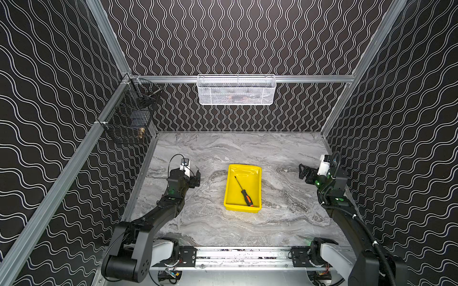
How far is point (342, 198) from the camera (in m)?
0.63
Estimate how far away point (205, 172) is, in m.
1.03
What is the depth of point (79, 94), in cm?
64.2
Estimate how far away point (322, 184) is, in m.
0.71
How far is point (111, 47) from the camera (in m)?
0.81
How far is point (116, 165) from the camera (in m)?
0.86
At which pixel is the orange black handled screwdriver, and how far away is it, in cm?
(248, 199), 89.3 cm
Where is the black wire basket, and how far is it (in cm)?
(128, 121), 95.4 cm
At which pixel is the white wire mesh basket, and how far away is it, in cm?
(243, 89), 61.5 cm
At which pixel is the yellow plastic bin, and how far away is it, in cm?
(249, 177), 100.7 cm
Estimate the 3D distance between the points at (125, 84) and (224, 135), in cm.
62.5
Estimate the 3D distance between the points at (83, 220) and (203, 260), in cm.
48.7
